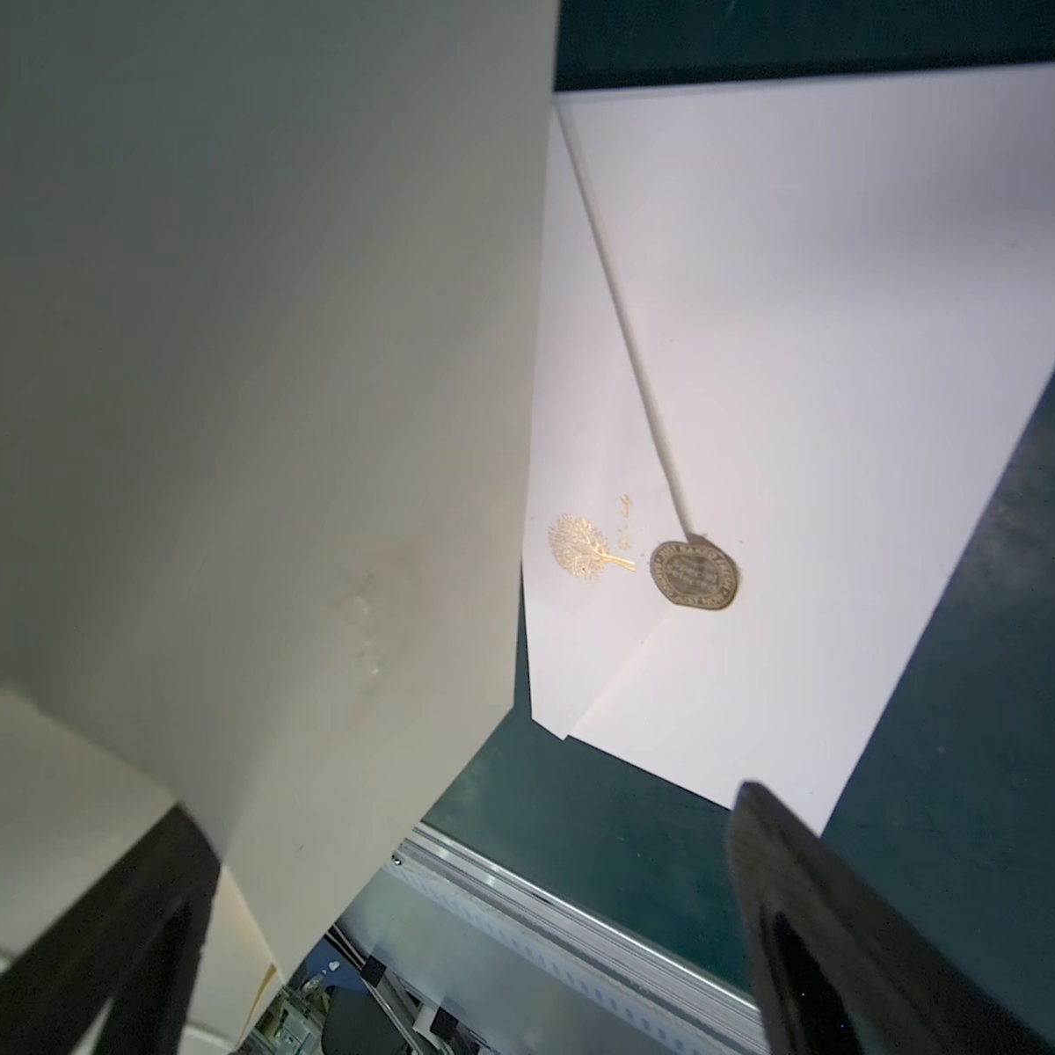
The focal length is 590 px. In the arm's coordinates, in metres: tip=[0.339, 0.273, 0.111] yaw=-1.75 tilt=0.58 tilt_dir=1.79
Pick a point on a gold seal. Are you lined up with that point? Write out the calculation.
Gold seal: pixel (694, 574)
Spot straight below the gripper: (655, 482)
Gap right in the picture ~ 0.016 m
Gap up in the picture ~ -0.025 m
Picture right, in the arm's axes = (cos(yaw), sin(yaw)) = (cos(-1.75), sin(-1.75)) = (-0.178, -0.984)
Picture up, in the arm's axes = (-sin(yaw), cos(yaw)) = (0.984, -0.178)
Move = gap right * picture right + gap up * picture up = 0.016 * (-0.178, -0.984) + (-0.025) * (0.984, -0.178) = (-0.027, -0.011) m
Goal = tip + move = (0.339, 0.273) + (-0.027, -0.011) = (0.312, 0.262) m
Distance to move = sqrt((-0.027)**2 + (-0.011)**2) = 0.029 m
Lined up (within 0.02 m)? 0.029 >= 0.02, so no
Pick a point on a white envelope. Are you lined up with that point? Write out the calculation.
White envelope: pixel (897, 365)
Spot straight below the gripper: (655, 482)
Gap right in the picture ~ 0.039 m
Gap up in the picture ~ 0.045 m
Picture right, in the arm's axes = (cos(yaw), sin(yaw)) = (cos(-1.75), sin(-1.75)) = (-0.178, -0.984)
Picture up, in the arm's axes = (-sin(yaw), cos(yaw)) = (0.984, -0.178)
Move = gap right * picture right + gap up * picture up = 0.039 * (-0.178, -0.984) + 0.045 * (0.984, -0.178) = (0.037, -0.046) m
Goal = tip + move = (0.339, 0.273) + (0.037, -0.046) = (0.376, 0.227) m
Distance to move = sqrt(0.037**2 + (-0.046)**2) = 0.059 m
Lined up (within 0.02 m)? 0.059 >= 0.02, so no
